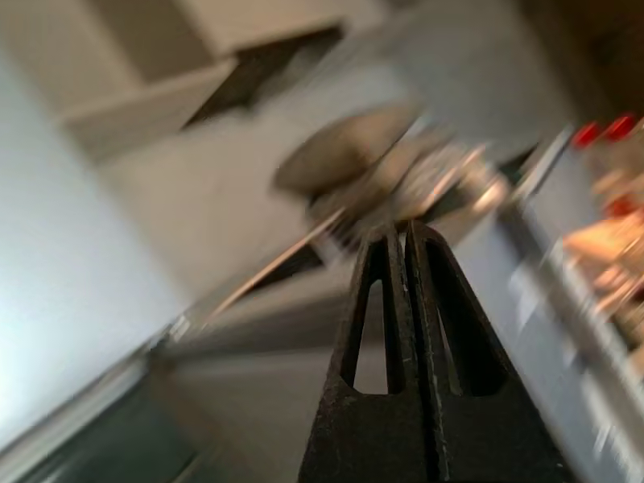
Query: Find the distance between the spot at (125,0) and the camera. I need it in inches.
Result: 62.7 in.
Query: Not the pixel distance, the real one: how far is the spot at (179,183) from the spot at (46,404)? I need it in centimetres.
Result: 117.8 cm.
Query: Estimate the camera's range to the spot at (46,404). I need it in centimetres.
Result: 57.2 cm.
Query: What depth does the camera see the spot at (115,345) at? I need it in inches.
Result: 25.1 in.
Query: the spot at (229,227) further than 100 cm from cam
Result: Yes.
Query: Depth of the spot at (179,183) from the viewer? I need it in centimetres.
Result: 168.3 cm.
